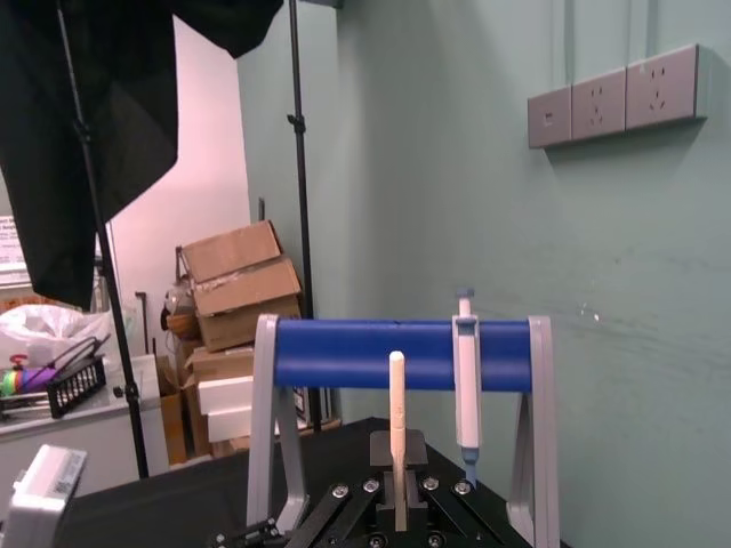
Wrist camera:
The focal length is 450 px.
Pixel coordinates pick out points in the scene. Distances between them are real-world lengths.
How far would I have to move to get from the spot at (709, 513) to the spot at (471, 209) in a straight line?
65.4 centimeters

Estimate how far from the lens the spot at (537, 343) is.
43.2 centimeters

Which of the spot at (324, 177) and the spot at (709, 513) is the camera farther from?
The spot at (324, 177)

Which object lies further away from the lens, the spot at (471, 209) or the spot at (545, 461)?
The spot at (471, 209)

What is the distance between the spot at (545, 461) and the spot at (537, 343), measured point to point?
11.1 centimeters

